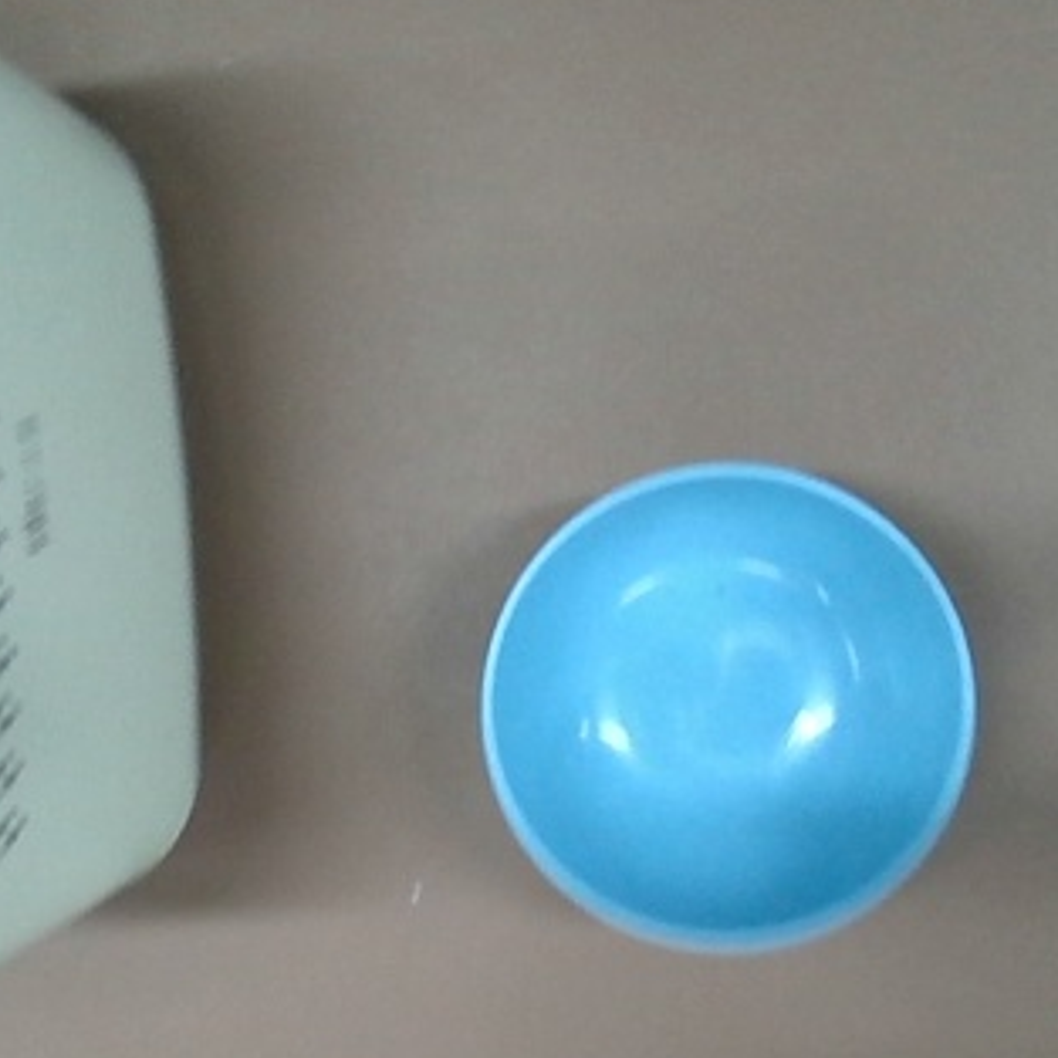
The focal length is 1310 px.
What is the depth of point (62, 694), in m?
0.315
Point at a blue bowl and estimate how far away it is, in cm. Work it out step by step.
Location: (731, 684)
Endpoints: (485, 708), (975, 708)
Size in pixels = 975 - 485 = 490 px
Physical size ≈ 13.6 cm
Distance = focal length * physical size / size in pixels = 1310 * 13.6 / 490 = 36.4 cm
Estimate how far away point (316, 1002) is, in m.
0.437
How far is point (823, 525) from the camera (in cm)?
36.8
